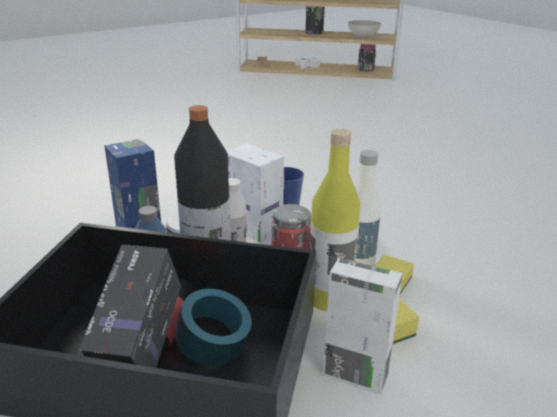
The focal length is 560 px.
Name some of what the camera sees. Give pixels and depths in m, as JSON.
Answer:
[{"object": "bottle", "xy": [202, 180], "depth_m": 0.891}, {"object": "box", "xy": [134, 308], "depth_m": 0.699}]

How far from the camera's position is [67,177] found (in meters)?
1.380

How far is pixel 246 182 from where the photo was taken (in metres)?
1.082

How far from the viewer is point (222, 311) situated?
2.817ft

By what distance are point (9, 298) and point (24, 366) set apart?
125 mm

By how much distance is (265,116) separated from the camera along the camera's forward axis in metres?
1.797

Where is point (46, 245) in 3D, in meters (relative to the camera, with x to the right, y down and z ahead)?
(-0.453, 0.072, 1.103)

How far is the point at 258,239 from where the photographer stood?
111.8 cm

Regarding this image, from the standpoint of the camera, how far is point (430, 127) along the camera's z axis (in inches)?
67.98

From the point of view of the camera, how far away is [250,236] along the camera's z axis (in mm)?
1131

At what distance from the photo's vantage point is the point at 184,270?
0.935 m

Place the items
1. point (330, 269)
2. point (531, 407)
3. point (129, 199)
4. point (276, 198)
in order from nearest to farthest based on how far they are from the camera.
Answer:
point (531, 407), point (330, 269), point (129, 199), point (276, 198)

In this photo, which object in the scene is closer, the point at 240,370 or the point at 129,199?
the point at 240,370

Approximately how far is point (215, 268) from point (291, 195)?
28.3 cm

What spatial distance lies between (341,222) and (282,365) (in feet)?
0.889

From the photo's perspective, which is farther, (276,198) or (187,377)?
(276,198)

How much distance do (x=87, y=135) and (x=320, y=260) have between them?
3.308 ft

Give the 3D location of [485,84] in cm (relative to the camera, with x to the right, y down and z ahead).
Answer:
(79.3, -47.4, 215.7)
